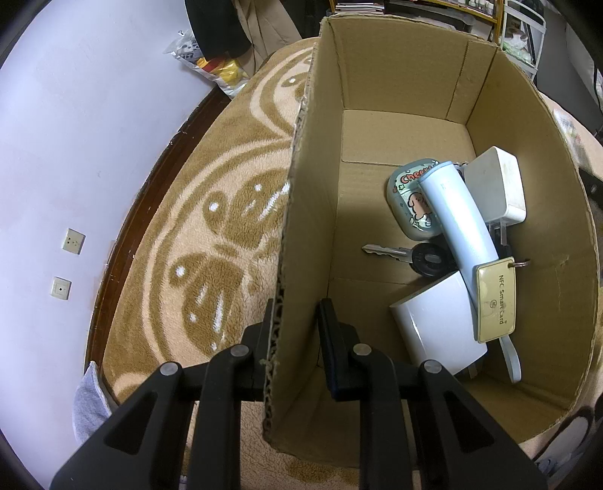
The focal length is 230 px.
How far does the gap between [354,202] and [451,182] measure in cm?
8.0

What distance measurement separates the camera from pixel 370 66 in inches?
5.68

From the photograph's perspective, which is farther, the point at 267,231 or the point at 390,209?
the point at 267,231

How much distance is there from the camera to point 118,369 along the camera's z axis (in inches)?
7.92

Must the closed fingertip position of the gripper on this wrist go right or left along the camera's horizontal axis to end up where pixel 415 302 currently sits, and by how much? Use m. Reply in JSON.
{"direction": "right", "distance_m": 0.070}

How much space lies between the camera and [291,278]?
76 millimetres

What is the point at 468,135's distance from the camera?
0.548 feet

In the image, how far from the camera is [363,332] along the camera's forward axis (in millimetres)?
151

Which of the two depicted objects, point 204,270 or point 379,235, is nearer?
point 379,235

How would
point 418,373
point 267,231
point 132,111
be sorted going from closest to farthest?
point 418,373 < point 267,231 < point 132,111

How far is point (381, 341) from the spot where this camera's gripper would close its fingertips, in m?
0.069

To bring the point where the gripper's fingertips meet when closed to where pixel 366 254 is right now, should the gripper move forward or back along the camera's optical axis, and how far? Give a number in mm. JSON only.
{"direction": "forward", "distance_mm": 34}

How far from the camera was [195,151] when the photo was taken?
27.8 centimetres

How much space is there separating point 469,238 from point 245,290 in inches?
6.66

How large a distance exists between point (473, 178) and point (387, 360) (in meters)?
0.136

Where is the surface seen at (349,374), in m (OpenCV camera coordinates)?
(0.017, 0.043, 0.069)

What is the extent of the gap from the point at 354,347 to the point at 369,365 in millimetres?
11

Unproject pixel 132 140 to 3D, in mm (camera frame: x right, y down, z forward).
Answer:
(-667, -428, 690)

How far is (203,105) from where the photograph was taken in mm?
916

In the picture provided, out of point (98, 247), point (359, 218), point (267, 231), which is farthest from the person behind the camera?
point (98, 247)

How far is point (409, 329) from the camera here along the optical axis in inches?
4.73

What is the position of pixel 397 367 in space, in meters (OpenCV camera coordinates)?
(0.036, 0.044, 0.071)

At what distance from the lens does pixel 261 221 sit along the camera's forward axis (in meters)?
0.208

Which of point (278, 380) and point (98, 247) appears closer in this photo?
point (278, 380)

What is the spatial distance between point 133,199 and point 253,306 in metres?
0.952

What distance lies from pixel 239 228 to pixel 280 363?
0.161 m

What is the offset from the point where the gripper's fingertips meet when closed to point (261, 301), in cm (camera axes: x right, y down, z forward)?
(-2.9, 0.9, 5.1)
